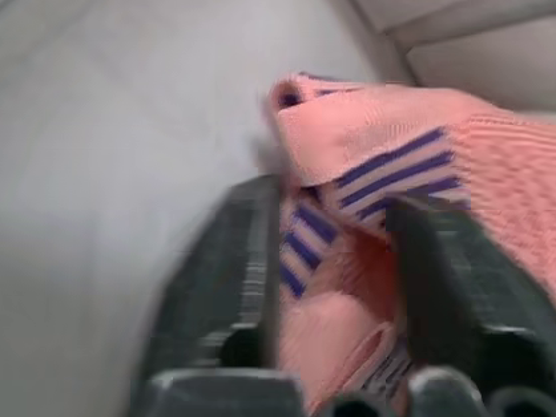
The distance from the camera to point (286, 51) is 12.5 centimeters.
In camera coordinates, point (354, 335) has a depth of 10.1 centimeters.
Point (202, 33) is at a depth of 11.2 centimeters.
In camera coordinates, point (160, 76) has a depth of 10.6 centimeters.
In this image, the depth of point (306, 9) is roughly 12.7 centimeters.
